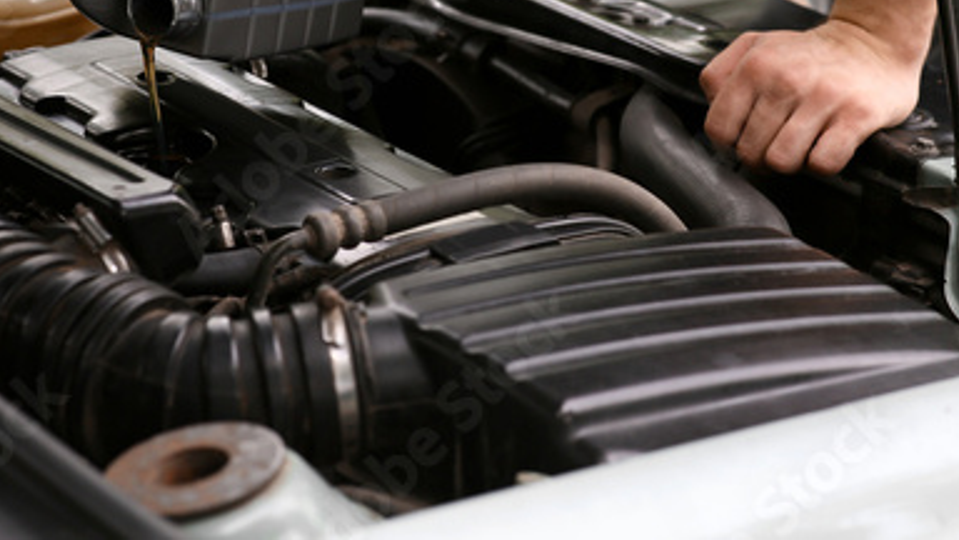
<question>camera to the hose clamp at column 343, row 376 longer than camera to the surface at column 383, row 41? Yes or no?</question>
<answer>no</answer>
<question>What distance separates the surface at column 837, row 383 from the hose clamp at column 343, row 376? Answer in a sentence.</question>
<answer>The Euclidean distance from the surface at column 837, row 383 to the hose clamp at column 343, row 376 measures 0.247 metres.</answer>
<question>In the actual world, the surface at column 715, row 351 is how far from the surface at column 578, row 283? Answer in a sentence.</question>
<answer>Taking depth into account, the surface at column 715, row 351 and the surface at column 578, row 283 are 0.085 metres apart.</answer>
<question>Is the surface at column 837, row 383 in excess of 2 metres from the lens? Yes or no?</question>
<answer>no</answer>
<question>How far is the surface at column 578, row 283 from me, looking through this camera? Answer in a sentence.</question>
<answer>In this image, the depth of the surface at column 578, row 283 is roughly 1.237 metres.</answer>
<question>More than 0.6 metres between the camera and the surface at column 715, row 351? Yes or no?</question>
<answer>yes</answer>
